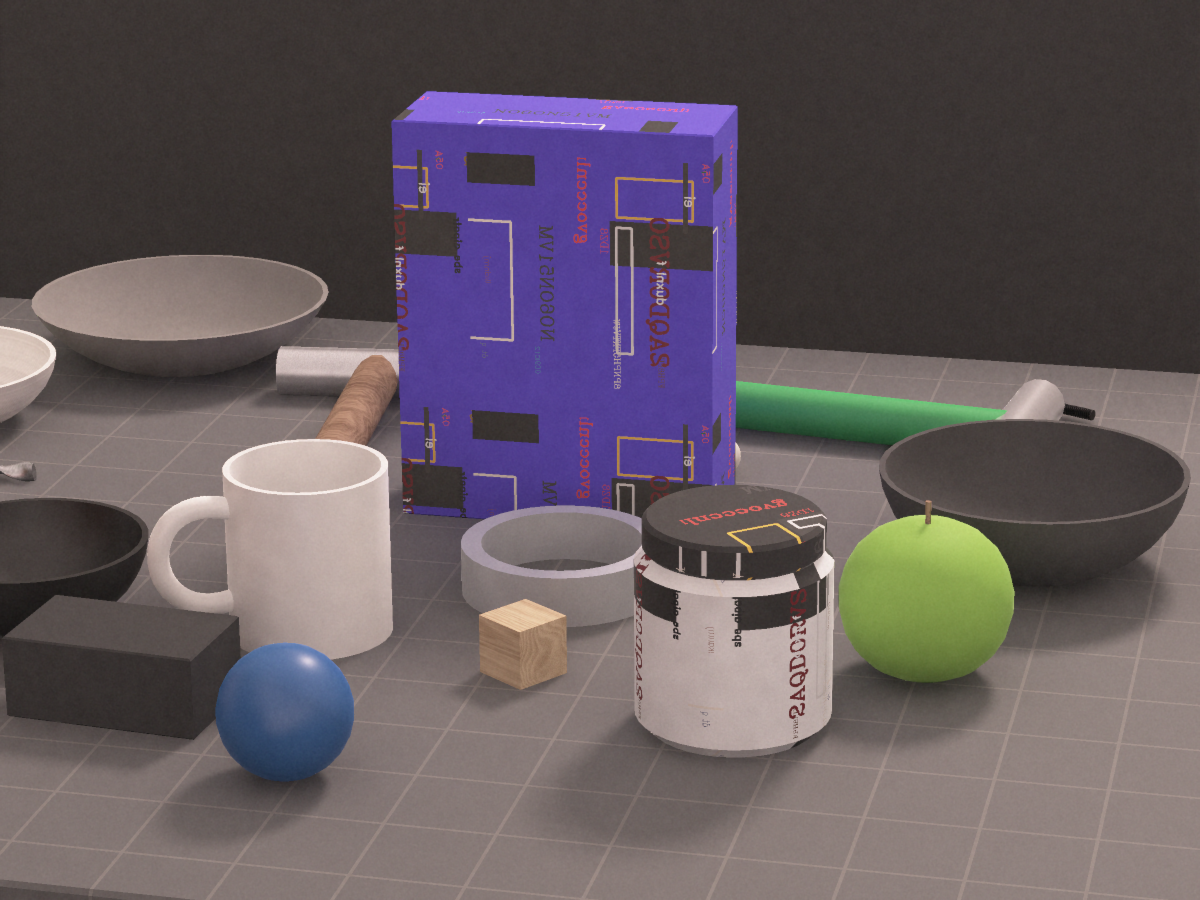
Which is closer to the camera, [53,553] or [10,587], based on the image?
[10,587]

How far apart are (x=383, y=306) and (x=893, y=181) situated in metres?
0.358

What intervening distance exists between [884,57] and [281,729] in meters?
0.900

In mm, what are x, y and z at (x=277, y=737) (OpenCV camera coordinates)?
(-130, 116, 1350)

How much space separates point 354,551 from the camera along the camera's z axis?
149.0cm

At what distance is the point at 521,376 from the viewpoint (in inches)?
64.39

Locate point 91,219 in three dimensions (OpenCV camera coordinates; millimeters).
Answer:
(-345, -156, 2279)

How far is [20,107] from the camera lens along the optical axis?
7.428 feet

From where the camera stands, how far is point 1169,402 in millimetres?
1827

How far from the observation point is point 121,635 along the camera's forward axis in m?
1.433

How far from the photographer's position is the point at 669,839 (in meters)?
1.327

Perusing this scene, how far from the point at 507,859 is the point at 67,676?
232 millimetres

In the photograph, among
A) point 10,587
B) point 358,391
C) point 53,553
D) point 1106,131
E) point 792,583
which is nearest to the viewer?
point 792,583

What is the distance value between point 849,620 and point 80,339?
572mm

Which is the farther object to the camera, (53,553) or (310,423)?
(310,423)

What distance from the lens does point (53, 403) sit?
1.841m

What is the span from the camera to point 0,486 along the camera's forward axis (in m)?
1.717
